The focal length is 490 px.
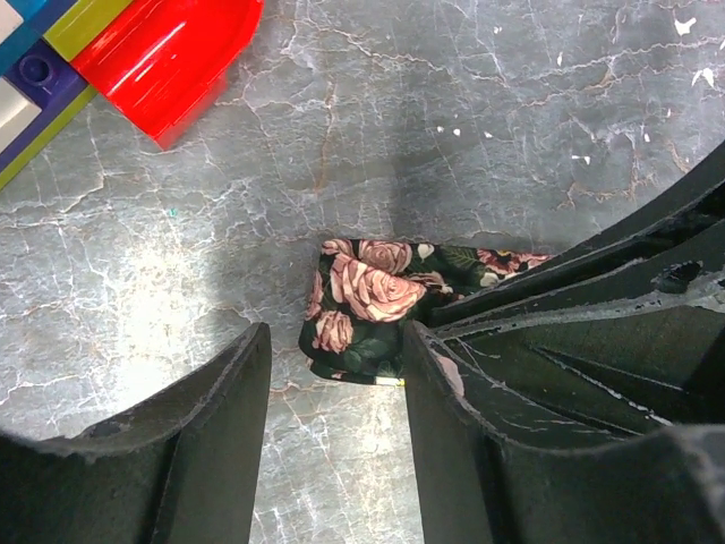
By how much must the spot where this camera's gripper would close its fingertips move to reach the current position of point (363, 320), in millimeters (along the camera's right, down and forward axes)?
(8, -3, 12)

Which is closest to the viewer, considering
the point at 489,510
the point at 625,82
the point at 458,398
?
the point at 489,510

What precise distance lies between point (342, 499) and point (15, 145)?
0.567ft

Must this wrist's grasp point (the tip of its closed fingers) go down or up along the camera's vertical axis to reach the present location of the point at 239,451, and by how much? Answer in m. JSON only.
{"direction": "down", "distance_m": 0.018}

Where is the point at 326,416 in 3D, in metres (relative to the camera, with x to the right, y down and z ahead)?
(-0.014, 0.057, 0.193)

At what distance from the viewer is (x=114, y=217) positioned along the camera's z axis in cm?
17.1

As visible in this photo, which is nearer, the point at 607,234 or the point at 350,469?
the point at 607,234

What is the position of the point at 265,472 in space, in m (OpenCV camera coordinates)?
(-0.038, 0.078, 0.189)

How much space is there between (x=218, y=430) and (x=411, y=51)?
164 mm

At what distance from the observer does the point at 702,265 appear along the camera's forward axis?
0.102 m

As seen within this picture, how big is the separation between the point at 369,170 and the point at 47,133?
113 mm

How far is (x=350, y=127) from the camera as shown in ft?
0.619

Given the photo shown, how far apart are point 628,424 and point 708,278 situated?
5.0 centimetres

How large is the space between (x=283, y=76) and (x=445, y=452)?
148 mm

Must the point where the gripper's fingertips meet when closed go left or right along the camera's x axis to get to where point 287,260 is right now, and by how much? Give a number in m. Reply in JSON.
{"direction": "left", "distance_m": 0.020}

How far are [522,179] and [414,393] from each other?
4.77 inches

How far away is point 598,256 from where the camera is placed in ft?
0.442

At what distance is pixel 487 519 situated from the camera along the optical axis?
64 mm

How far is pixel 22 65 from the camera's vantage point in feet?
0.446

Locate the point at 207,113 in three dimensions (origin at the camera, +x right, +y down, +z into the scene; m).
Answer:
(-0.057, -0.058, 0.176)

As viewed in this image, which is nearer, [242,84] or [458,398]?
[458,398]

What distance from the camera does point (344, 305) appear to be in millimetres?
162

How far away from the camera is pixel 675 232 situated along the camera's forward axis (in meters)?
0.124

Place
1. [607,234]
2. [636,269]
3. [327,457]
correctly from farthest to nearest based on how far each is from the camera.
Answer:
[327,457] → [607,234] → [636,269]

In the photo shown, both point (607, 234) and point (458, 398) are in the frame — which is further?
point (607, 234)

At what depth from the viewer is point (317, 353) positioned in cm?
16.4

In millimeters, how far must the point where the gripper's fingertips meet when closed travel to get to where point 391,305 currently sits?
23
